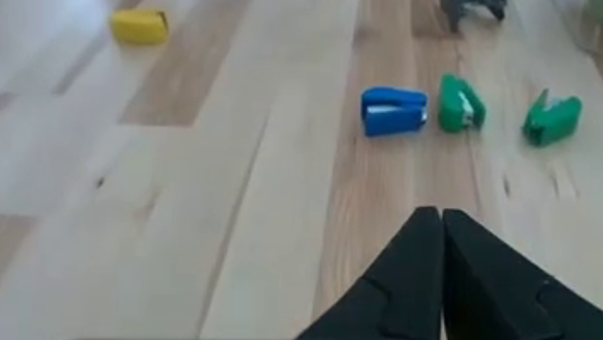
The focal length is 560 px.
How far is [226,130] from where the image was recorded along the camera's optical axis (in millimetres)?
337

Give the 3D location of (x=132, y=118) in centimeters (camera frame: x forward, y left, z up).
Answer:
(35.2, 9.9, 3.1)

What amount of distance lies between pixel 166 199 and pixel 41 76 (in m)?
0.159

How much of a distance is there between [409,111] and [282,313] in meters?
0.137

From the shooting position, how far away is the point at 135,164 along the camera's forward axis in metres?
0.320

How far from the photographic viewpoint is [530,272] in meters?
0.073

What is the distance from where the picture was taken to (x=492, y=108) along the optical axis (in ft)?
1.098

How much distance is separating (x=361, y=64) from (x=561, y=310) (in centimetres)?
33.3

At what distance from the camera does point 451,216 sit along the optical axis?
98 mm

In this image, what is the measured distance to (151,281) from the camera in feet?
0.855

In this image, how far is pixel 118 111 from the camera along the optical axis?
1.177 ft

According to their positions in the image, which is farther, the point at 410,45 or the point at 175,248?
the point at 410,45

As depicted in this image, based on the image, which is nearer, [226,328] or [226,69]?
[226,328]

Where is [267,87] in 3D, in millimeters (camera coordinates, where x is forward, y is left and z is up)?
(368, 21, 54)

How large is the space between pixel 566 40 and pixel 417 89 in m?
0.136

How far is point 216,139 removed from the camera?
13.06 inches
